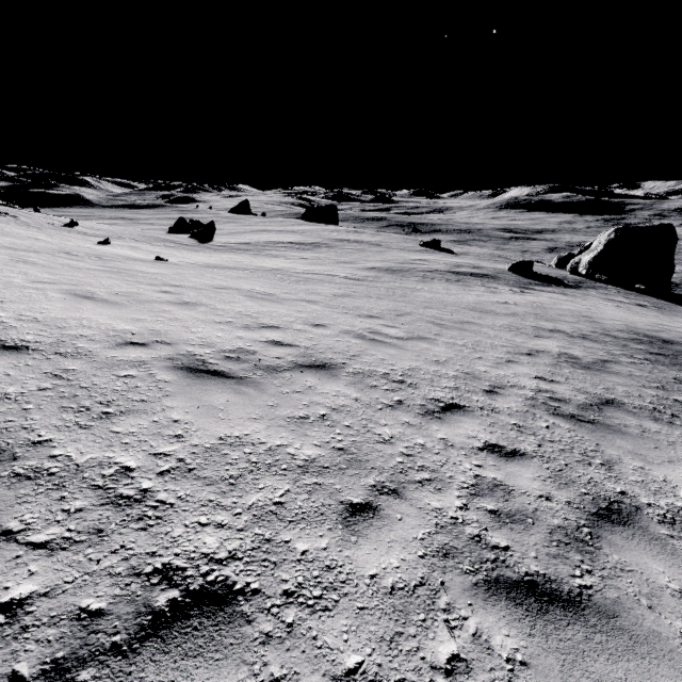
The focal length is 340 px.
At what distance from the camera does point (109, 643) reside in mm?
1687

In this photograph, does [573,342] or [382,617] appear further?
[573,342]

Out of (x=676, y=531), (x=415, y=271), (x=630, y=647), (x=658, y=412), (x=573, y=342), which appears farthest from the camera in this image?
(x=415, y=271)

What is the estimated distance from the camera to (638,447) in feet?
17.1

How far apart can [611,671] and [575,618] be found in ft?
0.98

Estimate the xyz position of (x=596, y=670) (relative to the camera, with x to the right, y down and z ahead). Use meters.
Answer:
(1.55, 2.00, 2.07)

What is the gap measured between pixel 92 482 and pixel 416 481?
2778mm

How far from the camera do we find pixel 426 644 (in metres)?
2.00

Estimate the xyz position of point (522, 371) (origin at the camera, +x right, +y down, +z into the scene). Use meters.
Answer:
(4.20, 0.70, 7.88)

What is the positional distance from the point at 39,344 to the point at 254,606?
4.37 meters

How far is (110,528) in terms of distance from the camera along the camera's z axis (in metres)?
2.25

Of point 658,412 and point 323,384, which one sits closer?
point 323,384

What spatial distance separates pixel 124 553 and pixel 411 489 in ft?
7.67

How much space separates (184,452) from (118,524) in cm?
83

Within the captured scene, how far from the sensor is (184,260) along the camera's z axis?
19234mm

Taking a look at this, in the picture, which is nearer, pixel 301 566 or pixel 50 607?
pixel 50 607

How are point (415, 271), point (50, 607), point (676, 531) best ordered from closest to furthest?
point (50, 607), point (676, 531), point (415, 271)

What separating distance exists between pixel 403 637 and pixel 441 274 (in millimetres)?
25879

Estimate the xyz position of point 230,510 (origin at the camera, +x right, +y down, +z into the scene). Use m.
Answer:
(-0.84, 1.29, 2.59)

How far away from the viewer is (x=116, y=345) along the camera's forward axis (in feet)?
15.9

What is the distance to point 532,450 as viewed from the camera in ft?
14.7

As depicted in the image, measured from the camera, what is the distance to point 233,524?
248 cm

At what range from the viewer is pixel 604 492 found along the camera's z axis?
3893 mm
